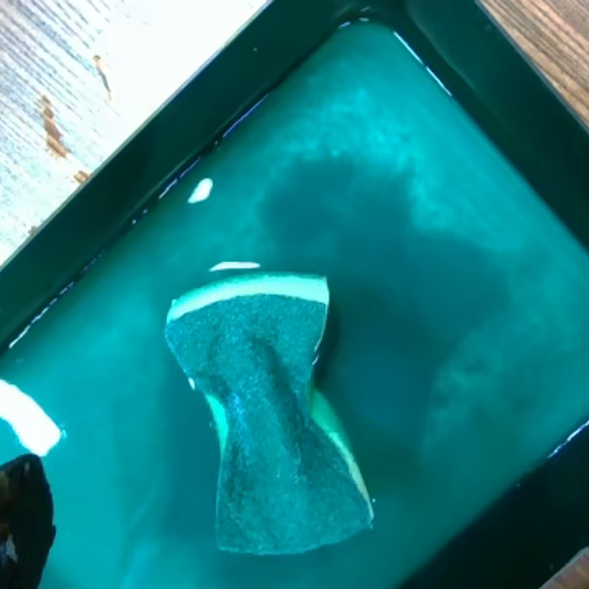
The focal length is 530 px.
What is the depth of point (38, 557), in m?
0.092
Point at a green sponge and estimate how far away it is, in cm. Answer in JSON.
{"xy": [246, 321], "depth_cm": 16.6}
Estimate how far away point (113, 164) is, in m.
0.157
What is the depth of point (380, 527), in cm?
20.4
